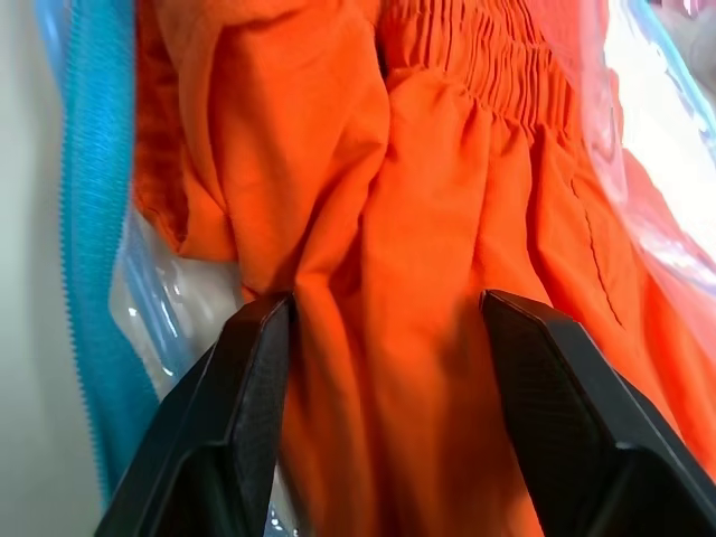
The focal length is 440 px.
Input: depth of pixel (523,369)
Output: ~8.0 cm
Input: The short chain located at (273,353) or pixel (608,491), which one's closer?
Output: No short chain visible
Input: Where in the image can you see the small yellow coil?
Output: Not in frame
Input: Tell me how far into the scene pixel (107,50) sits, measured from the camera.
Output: ~9.0 cm
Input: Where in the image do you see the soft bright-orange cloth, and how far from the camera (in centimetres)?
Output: (435,225), 10.4 cm
